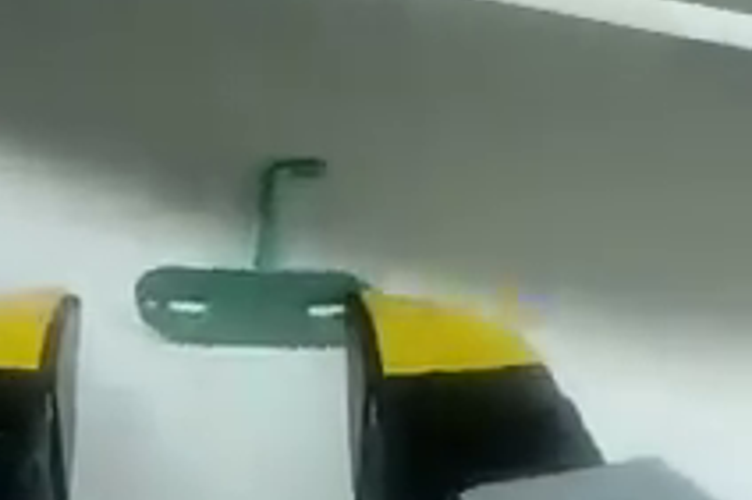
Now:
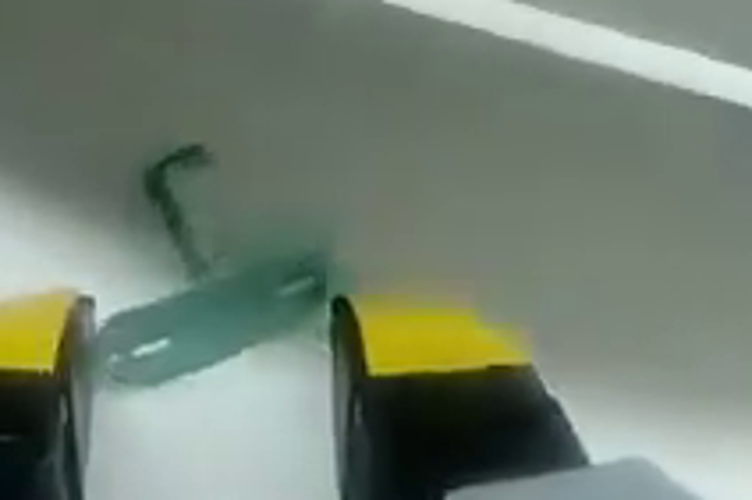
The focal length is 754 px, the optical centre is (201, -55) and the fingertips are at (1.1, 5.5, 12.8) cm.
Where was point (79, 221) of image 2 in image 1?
[161, 208]
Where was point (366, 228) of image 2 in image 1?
[420, 205]
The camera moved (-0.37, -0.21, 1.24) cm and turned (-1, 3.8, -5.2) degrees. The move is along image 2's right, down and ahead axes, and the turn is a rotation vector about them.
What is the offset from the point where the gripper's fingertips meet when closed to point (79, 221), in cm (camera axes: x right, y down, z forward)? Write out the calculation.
Same point in image 1: (161, 208)
Lens distortion: too large to triangulate
Estimated depth ≈ 14.2 cm
Right of the camera ≈ -2.4 cm
Down from the camera ≈ 5.5 cm
From the fingertips = (right, down, depth) - fingertips = (-2.4, 5.5, 14.2) - (1.1, 5.5, 12.8) = (-3.5, 0.0, 1.4) cm
Between the fingers? maybe
